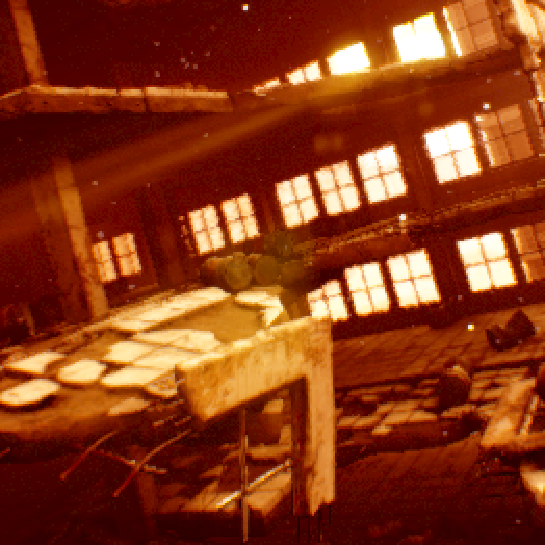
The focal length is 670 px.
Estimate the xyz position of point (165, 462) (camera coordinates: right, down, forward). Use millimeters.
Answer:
(-1987, 3488, 13631)

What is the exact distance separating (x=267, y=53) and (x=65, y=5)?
26.0 feet

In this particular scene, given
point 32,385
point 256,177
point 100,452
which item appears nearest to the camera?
point 100,452

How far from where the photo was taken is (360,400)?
13406 millimetres

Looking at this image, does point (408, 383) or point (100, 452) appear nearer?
point (100, 452)

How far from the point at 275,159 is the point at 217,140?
21.2ft

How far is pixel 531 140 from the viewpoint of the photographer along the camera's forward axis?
1589 centimetres

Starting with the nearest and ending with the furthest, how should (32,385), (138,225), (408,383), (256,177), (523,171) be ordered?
(32,385) < (408,383) < (523,171) < (256,177) < (138,225)

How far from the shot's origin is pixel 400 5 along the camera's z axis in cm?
1671

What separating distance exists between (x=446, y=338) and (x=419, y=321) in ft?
8.44

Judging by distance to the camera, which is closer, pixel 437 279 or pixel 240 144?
pixel 240 144

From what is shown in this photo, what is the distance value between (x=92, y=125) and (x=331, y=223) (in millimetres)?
8506

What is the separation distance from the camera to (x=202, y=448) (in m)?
14.1

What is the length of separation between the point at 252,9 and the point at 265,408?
11.6m

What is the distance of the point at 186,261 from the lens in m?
16.8

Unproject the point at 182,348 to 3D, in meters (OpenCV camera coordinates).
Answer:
(-0.91, 0.73, 7.21)

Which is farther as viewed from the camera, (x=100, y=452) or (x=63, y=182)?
(x=63, y=182)

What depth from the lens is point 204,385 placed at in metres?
5.20

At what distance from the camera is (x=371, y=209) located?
61.0 ft

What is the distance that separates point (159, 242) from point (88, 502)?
19.4 feet

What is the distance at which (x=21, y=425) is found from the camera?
5781 millimetres

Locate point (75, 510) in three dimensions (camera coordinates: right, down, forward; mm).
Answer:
(-3287, 3904, 12381)

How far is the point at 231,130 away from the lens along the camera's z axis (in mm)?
12853
